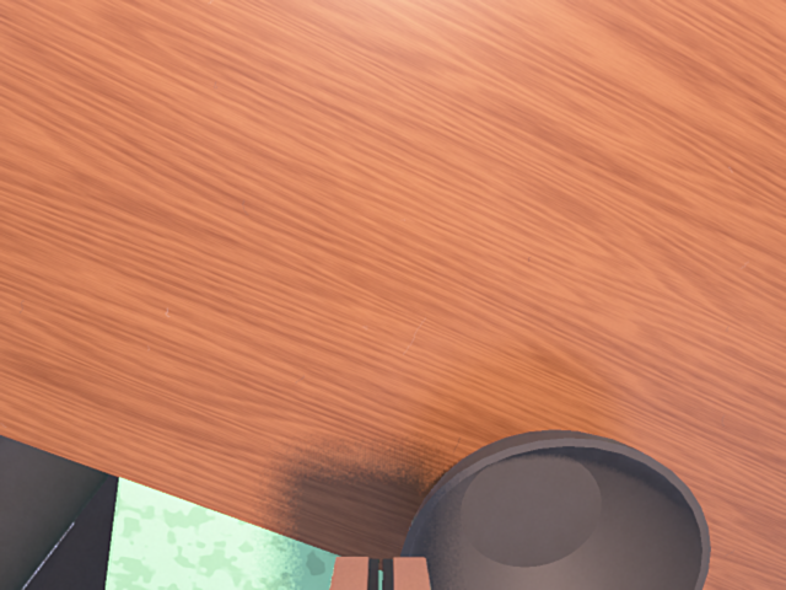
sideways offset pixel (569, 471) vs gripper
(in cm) right 7.5
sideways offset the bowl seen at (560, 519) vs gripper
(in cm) right 7.3
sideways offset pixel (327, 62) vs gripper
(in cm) left 1.8
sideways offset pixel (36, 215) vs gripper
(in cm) left 12.0
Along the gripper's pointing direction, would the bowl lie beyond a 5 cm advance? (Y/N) Y
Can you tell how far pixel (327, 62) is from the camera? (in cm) 17.3
